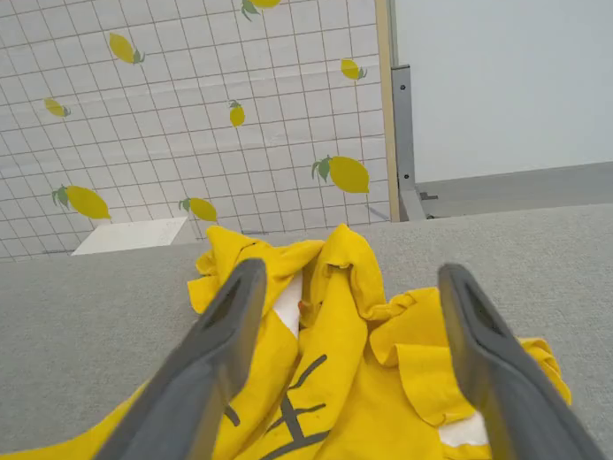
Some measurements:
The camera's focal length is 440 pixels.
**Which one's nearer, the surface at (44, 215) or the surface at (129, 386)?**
surface at (129, 386)

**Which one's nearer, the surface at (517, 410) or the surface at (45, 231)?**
surface at (517, 410)

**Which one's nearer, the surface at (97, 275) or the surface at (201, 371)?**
surface at (201, 371)

